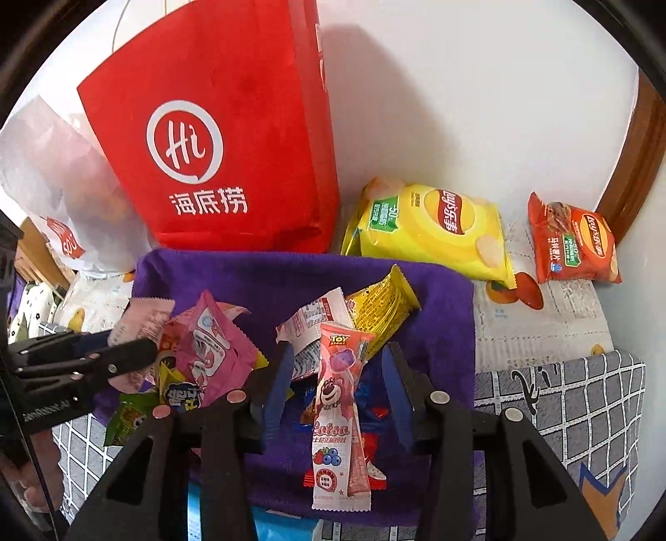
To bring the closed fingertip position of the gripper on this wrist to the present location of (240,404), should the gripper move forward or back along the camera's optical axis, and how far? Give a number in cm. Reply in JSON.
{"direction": "back", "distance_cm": 5.7}

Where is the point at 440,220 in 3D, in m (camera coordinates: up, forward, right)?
(0.064, 0.244, 0.105)

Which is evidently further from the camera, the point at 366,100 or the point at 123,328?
the point at 366,100

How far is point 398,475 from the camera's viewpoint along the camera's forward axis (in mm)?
142

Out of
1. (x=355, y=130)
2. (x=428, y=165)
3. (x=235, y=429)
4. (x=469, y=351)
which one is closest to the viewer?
(x=235, y=429)

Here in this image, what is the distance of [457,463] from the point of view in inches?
1.90

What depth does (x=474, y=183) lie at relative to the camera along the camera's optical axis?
285mm

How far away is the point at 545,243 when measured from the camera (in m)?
0.240

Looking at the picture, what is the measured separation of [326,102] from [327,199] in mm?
99

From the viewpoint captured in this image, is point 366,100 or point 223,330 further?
point 366,100

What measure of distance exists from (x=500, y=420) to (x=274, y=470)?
16.1 centimetres

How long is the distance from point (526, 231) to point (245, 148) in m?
0.371

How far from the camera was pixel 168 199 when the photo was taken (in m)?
0.213

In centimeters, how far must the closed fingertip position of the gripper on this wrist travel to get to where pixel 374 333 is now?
5.7

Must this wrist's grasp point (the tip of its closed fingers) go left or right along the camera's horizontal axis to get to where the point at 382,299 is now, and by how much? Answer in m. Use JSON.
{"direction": "right", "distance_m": 0.031}

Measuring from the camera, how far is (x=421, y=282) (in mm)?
220

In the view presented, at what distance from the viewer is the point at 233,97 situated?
0.130m

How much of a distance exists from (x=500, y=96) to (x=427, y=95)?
90 mm

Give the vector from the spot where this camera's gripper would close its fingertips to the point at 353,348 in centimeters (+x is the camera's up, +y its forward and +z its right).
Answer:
(-0.4, 2.6, 0.8)

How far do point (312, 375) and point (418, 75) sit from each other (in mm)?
303

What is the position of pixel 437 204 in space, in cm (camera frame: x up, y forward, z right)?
(8.5, 25.3, 10.7)

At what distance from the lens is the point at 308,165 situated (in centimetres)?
17.4

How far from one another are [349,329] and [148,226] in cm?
27.4

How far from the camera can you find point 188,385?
5.16 inches

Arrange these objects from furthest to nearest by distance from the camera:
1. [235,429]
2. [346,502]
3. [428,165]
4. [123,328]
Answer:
[428,165] → [123,328] → [346,502] → [235,429]

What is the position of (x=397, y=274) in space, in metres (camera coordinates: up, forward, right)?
(0.006, 0.182, 0.042)

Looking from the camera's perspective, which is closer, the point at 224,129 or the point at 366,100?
the point at 224,129
